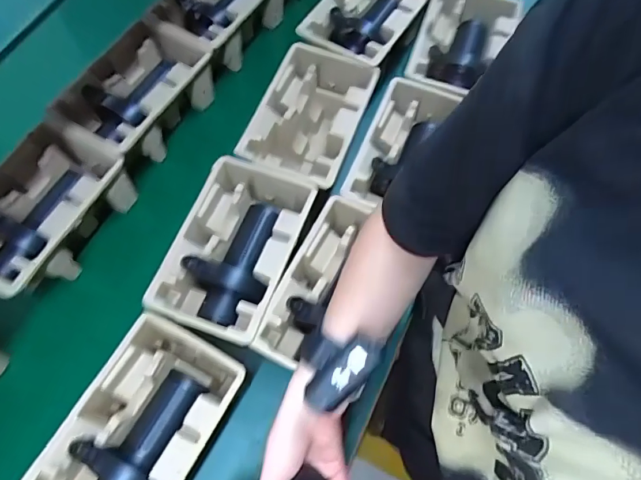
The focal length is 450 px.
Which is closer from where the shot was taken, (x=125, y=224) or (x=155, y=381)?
(x=155, y=381)

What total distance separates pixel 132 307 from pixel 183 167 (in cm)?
29.5

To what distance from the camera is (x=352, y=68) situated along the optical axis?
68.3cm

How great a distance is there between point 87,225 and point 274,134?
1.023 ft

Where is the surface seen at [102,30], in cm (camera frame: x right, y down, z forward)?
(-69.1, -66.6, 142.1)

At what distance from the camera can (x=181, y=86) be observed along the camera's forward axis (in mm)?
689

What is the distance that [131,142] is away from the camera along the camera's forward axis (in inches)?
24.64

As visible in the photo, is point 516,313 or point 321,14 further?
point 321,14

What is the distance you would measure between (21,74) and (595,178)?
165.8 centimetres

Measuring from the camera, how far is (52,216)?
58.3 centimetres

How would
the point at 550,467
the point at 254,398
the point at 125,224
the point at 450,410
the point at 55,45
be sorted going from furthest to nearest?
the point at 55,45 > the point at 125,224 > the point at 254,398 > the point at 450,410 > the point at 550,467

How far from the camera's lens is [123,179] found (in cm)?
64.8

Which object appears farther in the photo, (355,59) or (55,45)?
(55,45)

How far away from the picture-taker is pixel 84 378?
83.3cm

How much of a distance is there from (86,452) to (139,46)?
56.4cm

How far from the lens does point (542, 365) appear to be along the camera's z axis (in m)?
0.240

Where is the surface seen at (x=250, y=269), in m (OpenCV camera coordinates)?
(-0.087, 0.036, 0.556)

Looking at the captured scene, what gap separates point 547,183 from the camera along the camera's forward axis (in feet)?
0.743

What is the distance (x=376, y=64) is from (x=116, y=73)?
400 millimetres

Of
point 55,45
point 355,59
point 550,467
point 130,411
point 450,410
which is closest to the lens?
point 550,467

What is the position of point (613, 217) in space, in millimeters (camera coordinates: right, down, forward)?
(127, -10, 193)

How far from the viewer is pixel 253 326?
0.524 m

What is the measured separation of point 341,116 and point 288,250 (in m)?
0.219
